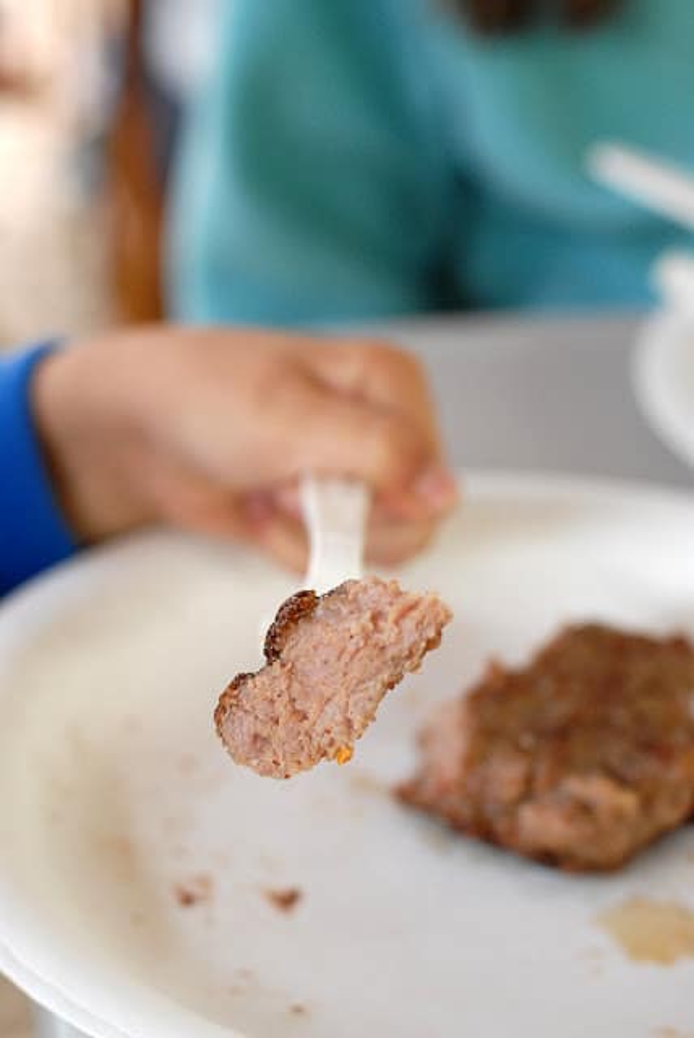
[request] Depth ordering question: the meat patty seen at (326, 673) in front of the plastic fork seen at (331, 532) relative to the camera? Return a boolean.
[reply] true
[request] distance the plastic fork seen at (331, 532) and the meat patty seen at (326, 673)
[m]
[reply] ~0.072m
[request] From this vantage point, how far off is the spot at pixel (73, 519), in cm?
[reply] ~55.7cm
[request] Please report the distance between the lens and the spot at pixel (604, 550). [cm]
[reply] ~52.8cm
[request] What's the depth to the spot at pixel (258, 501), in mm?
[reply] ~528mm
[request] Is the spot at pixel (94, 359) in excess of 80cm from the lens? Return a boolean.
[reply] false
